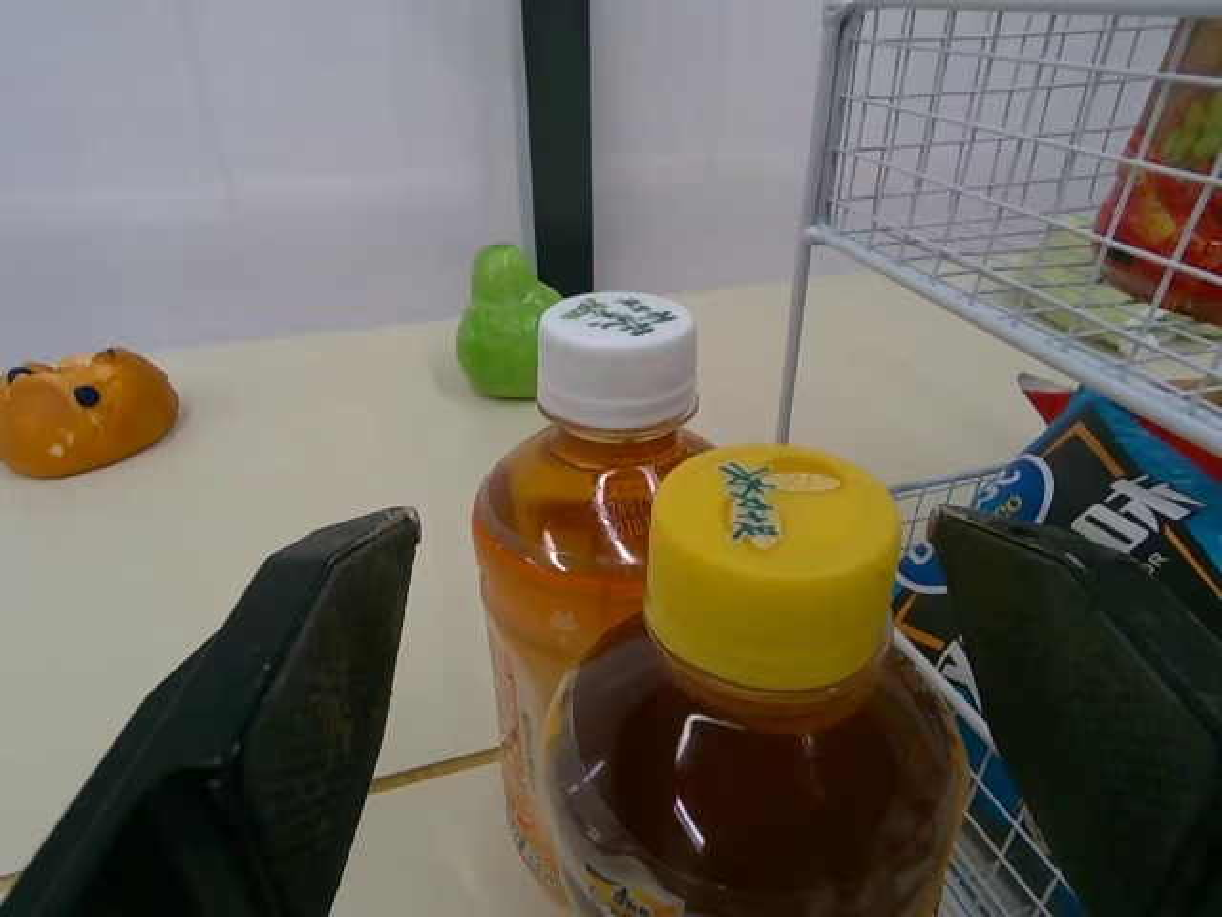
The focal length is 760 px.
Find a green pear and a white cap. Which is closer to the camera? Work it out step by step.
Green pear: pixel (499, 329), depth ≈ 42.4 cm
White cap: pixel (617, 352), depth ≈ 12.9 cm
Comparison: 12.9 < 42.4
Answer: white cap
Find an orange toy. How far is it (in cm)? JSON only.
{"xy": [79, 415], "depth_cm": 36.9}
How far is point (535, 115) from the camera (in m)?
0.628
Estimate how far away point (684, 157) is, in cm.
71.3
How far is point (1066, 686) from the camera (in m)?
0.073
